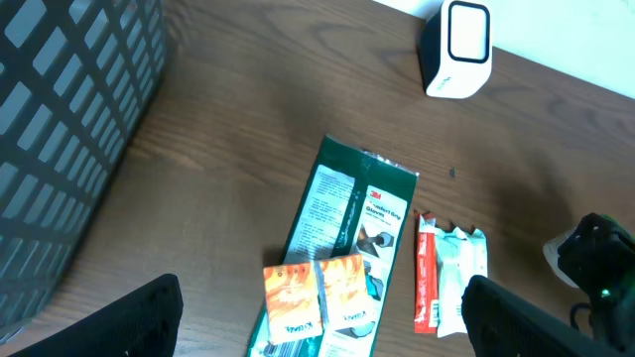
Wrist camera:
[request] Coming at the red packet at (427, 306) from the side nearest the gripper: is that from the right or left in the image?
[reply] left
[request] If the photo is cropped starting at the lower edge, would the green packet at (351, 214) be removed before the red packet at (427, 306)?
[reply] no
[request] Ranking the objects by how close they appear to the image's bottom edge, closest first, does the red packet at (427, 306) rank above the green packet at (351, 214)?
[reply] yes
